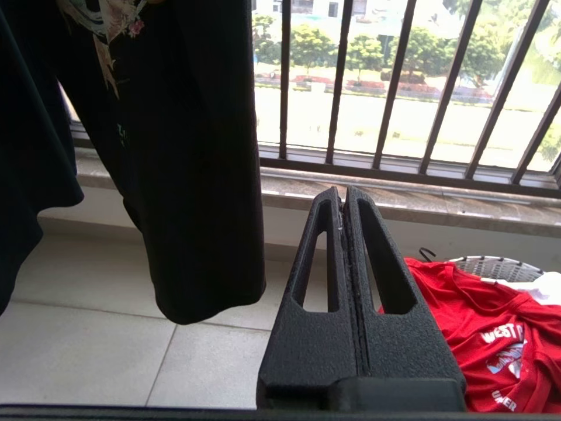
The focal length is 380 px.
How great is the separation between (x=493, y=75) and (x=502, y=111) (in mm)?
112

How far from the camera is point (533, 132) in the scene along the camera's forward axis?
0.943 metres

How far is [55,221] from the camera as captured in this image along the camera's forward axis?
127.0 cm

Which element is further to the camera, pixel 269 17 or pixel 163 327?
pixel 163 327

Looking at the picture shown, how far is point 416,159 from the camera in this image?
3.443ft

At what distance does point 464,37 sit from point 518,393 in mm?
698

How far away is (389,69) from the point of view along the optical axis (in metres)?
0.888

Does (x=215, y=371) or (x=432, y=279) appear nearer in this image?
(x=432, y=279)

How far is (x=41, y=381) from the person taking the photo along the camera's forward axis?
0.966 metres

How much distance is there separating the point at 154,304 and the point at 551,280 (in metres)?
0.997

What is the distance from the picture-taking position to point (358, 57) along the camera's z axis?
0.887 meters

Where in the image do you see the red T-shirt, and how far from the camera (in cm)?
[503, 333], 60.9 cm

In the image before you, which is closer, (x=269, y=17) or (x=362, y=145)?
(x=269, y=17)

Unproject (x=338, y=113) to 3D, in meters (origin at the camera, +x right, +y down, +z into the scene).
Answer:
(0.147, -0.246, 0.958)

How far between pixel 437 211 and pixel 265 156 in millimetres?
497

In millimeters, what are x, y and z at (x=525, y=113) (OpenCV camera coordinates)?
(615, -246, 915)

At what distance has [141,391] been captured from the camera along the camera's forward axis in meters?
0.944

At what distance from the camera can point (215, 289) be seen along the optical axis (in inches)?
18.28
